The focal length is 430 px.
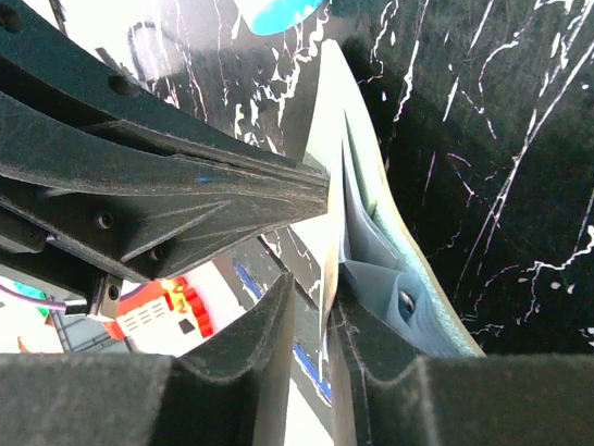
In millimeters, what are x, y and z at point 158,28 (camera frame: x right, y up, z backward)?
(-90, 126, -281)

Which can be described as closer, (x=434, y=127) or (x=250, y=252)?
(x=434, y=127)

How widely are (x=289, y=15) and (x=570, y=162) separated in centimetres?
8.6

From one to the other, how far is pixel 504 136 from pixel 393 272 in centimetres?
5.0

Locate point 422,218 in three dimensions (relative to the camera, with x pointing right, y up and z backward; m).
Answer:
(0.040, 0.002, -0.133)

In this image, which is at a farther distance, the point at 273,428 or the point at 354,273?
the point at 354,273

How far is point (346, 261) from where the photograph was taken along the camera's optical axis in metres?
0.130

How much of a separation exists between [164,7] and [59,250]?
0.553ft

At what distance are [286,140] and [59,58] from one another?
0.092 meters

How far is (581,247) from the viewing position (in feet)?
0.299

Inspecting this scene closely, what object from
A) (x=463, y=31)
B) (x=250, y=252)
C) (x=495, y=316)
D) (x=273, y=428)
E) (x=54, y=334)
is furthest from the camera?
(x=54, y=334)

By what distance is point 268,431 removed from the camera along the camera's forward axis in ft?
0.219

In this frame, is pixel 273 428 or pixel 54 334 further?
pixel 54 334

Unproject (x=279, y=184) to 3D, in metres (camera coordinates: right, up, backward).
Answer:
(-0.006, 0.013, -0.148)

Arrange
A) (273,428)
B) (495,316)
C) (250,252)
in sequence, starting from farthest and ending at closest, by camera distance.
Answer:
1. (250,252)
2. (495,316)
3. (273,428)

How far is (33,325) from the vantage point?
8.072 feet

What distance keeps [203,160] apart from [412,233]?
0.240ft

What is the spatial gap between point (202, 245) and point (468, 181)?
10.6 centimetres

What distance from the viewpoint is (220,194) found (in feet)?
0.479

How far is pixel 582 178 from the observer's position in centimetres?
8.5

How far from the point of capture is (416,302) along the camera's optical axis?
0.125 metres

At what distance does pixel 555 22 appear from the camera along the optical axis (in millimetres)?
78

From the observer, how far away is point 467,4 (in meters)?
0.092
